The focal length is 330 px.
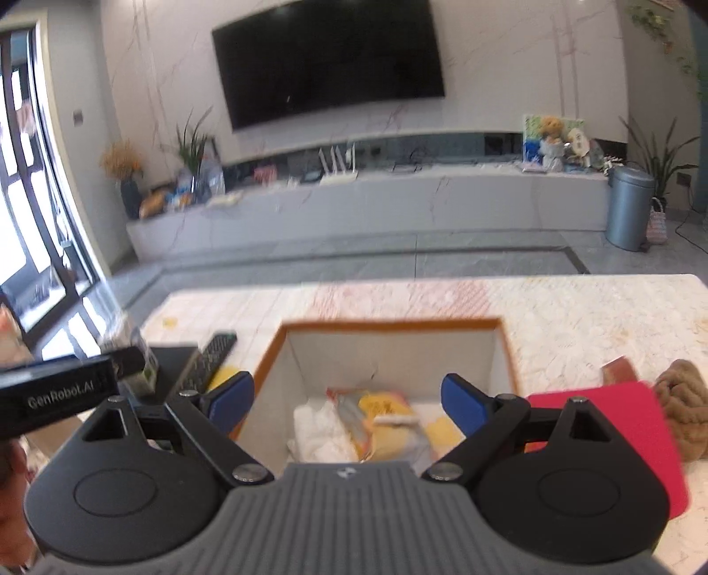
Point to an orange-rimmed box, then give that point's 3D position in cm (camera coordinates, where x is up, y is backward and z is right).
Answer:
[394,325], at (-2.5, -28.5, 3.9)

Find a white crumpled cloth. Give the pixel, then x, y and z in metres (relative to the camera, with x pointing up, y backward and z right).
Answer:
[316, 427], at (-0.120, -0.284, -0.030)

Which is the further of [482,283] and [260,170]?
[260,170]

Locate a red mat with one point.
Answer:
[619, 424]

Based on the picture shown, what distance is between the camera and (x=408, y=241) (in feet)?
4.99

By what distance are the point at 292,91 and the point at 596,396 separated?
1700 mm

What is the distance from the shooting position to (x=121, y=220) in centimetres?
191.6

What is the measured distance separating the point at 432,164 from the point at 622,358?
153.7 cm

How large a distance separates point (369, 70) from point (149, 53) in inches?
56.38

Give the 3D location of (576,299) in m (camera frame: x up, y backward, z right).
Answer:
(-0.005, -0.417, 0.346)

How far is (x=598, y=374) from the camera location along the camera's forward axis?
30.2cm

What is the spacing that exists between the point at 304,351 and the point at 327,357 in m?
0.02

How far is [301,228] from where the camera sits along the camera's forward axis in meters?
1.68

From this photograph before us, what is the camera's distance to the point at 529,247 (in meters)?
1.31

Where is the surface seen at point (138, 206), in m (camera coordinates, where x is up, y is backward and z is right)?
(0.601, -1.838, -1.417)

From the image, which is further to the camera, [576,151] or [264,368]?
[576,151]

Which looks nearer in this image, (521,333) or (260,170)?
(521,333)

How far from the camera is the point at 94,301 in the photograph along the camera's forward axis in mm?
1654

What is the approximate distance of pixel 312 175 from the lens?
1.64 meters

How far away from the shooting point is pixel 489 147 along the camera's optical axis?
4.860 ft
